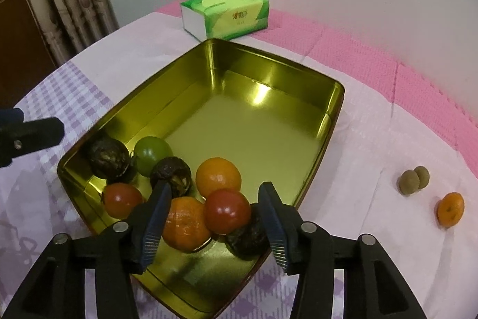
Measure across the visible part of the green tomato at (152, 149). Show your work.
Actual size ≈ 3.5 cm
Edges: (134, 167), (163, 140)
Size in the image = sqrt((163 - 134)^2 + (167 - 140)^2) = 40 px
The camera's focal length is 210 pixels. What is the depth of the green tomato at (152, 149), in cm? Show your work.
Depth = focal length * actual size / size in the image = 210 * 3.5 / 40 = 18.4 cm
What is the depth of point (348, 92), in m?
0.242
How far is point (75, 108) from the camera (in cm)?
27.1
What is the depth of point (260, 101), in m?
0.241
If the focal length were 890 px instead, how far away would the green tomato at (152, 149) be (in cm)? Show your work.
Depth = focal length * actual size / size in the image = 890 * 3.5 / 40 = 77.9 cm
